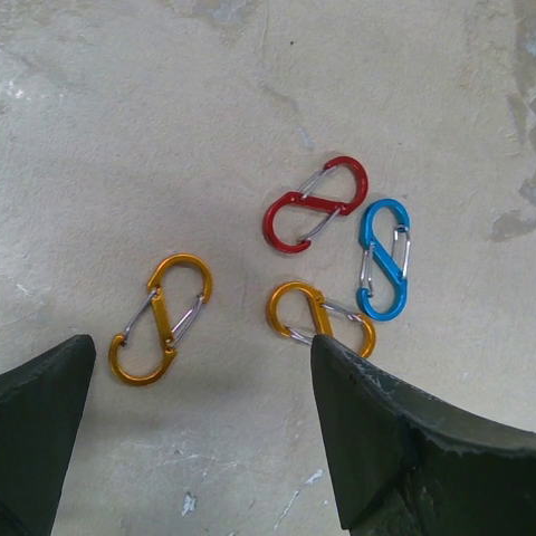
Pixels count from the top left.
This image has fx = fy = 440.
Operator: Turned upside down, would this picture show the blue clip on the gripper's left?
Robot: yes
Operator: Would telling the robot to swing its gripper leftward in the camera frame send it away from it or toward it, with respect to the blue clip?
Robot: away from it
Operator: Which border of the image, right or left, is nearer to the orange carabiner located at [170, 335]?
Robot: left
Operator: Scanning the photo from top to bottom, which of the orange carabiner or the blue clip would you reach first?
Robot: the blue clip
